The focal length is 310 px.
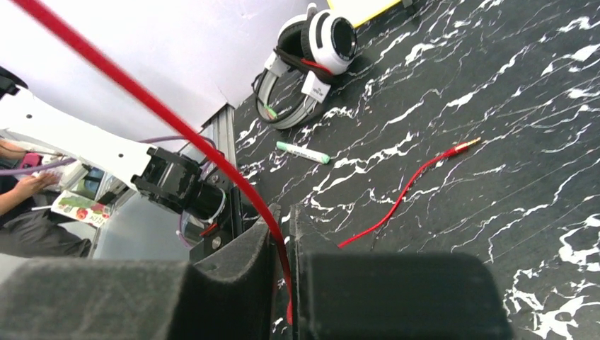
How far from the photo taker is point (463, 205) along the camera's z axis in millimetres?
291

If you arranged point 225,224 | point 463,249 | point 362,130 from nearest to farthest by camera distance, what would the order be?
1. point 463,249
2. point 362,130
3. point 225,224

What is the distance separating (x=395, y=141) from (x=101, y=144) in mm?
398

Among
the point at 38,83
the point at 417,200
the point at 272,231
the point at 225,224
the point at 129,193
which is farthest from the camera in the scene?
the point at 129,193

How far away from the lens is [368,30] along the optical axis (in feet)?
1.777

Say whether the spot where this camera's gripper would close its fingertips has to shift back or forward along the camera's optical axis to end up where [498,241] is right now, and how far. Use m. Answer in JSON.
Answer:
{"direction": "forward", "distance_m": 0.108}

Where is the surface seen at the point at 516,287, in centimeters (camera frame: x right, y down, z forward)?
(16.7, 8.8, 23.5)

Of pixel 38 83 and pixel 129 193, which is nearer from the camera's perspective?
pixel 38 83

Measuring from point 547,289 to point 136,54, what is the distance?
29.16 inches

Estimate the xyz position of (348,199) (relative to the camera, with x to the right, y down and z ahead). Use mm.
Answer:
(59, 32, 380)

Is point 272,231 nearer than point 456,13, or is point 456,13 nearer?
point 272,231

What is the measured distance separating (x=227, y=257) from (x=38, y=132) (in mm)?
454

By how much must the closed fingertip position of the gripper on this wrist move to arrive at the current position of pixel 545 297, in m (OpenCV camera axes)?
(0.187, 0.073, 0.072)

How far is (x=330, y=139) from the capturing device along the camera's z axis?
45.9 cm

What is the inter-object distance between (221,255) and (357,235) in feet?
0.922

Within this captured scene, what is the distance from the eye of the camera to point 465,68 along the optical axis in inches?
14.52

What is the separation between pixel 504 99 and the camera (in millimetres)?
318

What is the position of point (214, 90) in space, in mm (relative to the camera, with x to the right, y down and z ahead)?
(-202, -195, 720)

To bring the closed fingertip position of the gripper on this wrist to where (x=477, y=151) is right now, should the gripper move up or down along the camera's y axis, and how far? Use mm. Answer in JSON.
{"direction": "up", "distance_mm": 39}

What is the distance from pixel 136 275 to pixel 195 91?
2.441 ft

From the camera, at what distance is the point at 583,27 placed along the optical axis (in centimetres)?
30.4

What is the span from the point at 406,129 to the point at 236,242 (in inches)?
13.06

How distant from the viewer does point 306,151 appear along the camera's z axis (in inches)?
18.30

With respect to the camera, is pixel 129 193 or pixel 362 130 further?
pixel 129 193

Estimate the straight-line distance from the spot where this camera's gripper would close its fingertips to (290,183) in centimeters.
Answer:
31.6

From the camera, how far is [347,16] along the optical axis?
20.76 inches

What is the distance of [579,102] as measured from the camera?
0.272m
